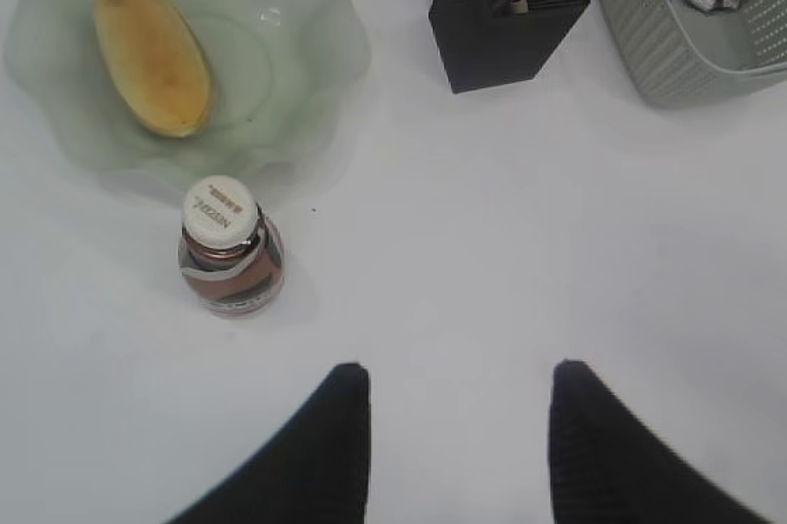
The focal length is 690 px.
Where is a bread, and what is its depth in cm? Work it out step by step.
Location: (154, 58)
Opposite edges: (109, 70), (189, 30)
Size in the image = √((189 - 109)² + (70 - 30)²) = 89 px
Actual size ≈ 5.4 cm
Depth = focal length × actual size / size in the image = 690 × 5.4 / 89 = 41.9 cm
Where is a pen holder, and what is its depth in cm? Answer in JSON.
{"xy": [490, 46], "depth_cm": 47.8}
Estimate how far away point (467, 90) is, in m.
0.538
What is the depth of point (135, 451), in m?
0.423
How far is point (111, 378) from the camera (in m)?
0.430
